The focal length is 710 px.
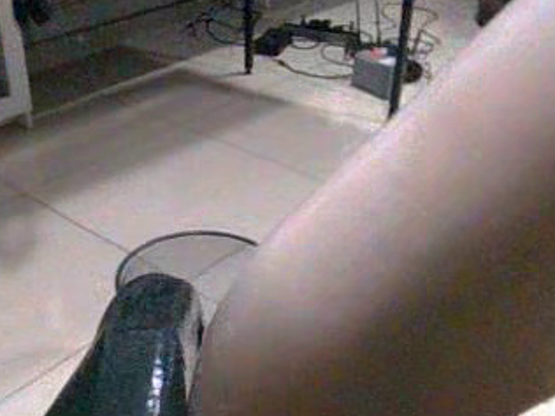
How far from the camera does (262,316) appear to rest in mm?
60

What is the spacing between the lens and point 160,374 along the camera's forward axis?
0.064 meters

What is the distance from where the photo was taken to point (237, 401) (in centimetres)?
6.1

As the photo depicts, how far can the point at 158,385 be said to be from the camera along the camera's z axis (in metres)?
0.063
